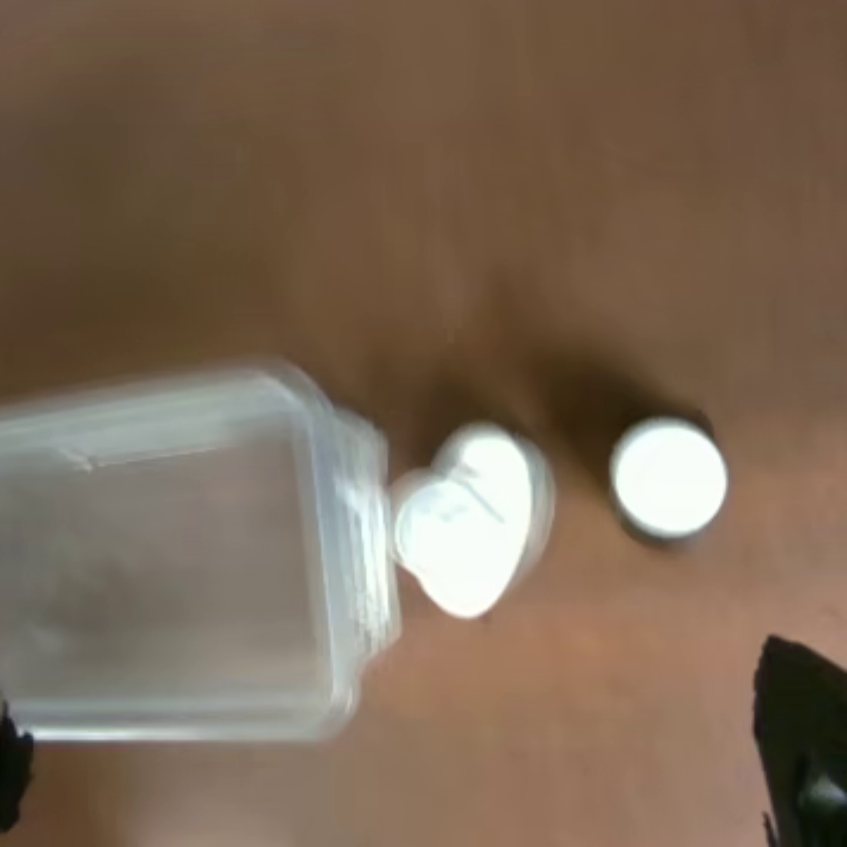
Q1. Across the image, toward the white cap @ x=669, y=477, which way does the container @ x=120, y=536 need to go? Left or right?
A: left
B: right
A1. B: right

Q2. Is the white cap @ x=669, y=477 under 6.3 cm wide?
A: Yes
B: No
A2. A: Yes

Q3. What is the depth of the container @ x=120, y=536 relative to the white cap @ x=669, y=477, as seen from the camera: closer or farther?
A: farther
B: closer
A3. A: farther

